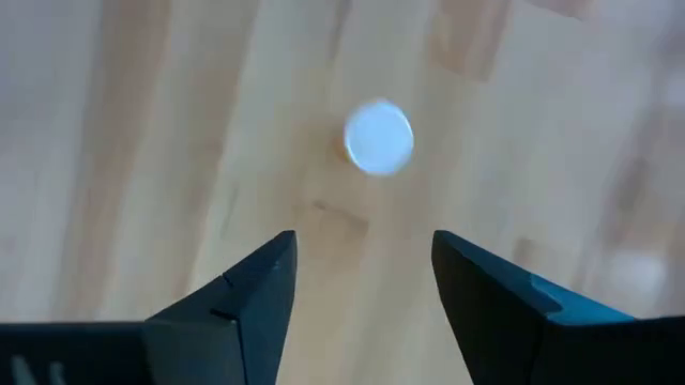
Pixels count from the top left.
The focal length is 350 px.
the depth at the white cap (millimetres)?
127 millimeters

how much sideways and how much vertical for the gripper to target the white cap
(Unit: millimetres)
Right: 3 millimeters and up: 30 millimeters

